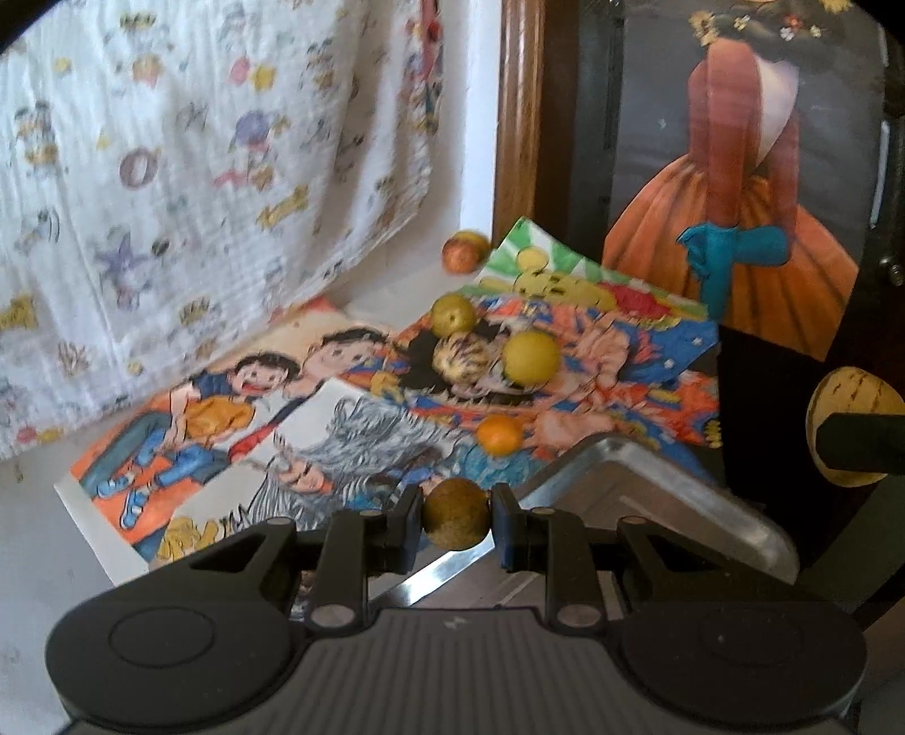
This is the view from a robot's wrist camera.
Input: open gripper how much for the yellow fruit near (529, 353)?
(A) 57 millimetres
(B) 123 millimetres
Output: A
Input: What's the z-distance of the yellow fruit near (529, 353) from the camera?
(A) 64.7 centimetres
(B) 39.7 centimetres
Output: B
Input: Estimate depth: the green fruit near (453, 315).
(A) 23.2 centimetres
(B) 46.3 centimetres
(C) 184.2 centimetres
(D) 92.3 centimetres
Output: B
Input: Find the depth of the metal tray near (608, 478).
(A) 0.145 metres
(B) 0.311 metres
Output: B
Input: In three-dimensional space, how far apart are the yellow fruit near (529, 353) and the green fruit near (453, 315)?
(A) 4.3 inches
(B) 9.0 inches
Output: A
